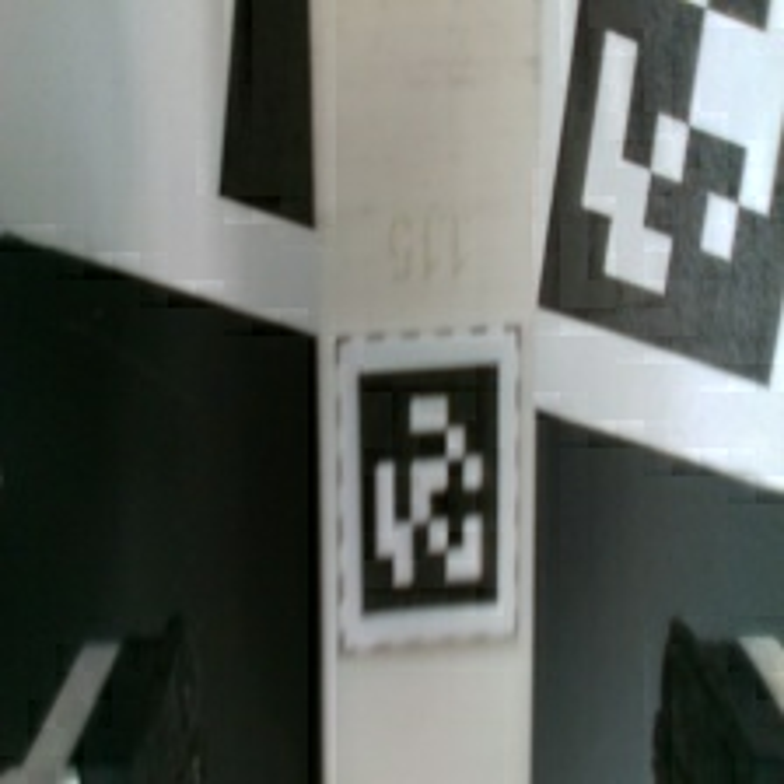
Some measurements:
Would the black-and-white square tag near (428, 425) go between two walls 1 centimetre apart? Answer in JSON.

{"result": false}

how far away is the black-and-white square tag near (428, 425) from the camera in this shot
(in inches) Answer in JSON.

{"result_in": 2.8}

